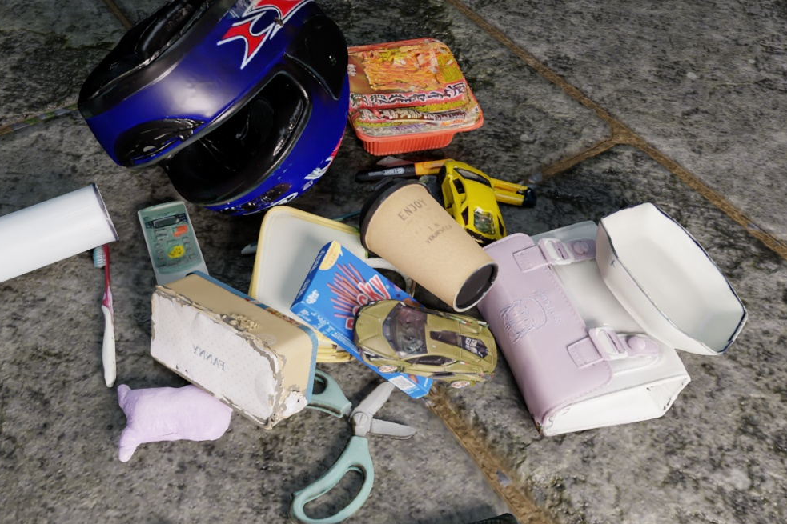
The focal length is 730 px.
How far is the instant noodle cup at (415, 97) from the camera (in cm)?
94.7
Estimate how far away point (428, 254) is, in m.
0.698
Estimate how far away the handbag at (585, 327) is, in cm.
73.0
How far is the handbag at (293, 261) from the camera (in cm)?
77.5
